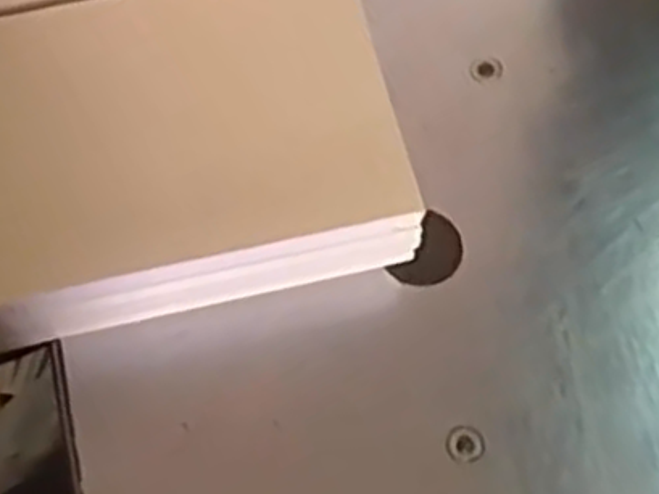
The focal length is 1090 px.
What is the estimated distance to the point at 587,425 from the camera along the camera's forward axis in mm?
514

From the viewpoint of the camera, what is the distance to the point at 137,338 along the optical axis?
52.0 cm

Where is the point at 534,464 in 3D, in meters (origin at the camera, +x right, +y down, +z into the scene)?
(0.095, 0.101, 0.506)

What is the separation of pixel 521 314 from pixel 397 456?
0.094 m

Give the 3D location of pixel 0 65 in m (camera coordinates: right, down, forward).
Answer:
(-0.152, -0.084, 0.500)

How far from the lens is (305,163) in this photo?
19.87 inches

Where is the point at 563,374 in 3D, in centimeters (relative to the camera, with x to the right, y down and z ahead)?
(11.1, 6.1, 52.5)

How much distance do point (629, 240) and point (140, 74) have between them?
0.830 feet

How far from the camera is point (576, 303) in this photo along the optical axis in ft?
1.773

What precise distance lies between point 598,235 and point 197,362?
0.210m

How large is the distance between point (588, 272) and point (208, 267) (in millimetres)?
192

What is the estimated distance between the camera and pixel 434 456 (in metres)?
0.506

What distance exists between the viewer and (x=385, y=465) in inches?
19.83

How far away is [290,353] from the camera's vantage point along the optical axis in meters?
0.524

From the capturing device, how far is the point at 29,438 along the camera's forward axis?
2.464ft

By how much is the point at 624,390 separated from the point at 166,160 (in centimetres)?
24.1

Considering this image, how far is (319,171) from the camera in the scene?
0.503m

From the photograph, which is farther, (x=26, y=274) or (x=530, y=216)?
(x=530, y=216)

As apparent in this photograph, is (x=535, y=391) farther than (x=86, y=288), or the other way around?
(x=535, y=391)

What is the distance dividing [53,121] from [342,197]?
13.7 cm

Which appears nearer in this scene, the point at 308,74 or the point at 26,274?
the point at 26,274
